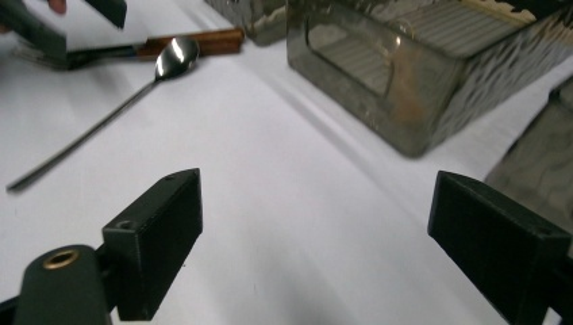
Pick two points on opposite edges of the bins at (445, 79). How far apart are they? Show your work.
Real size: about 18.6 cm
Edges: (307, 79), (535, 79)
Apparent size = 535 - 307 = 228 px
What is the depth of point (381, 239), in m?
0.163
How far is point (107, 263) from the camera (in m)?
0.063
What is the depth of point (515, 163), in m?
0.145
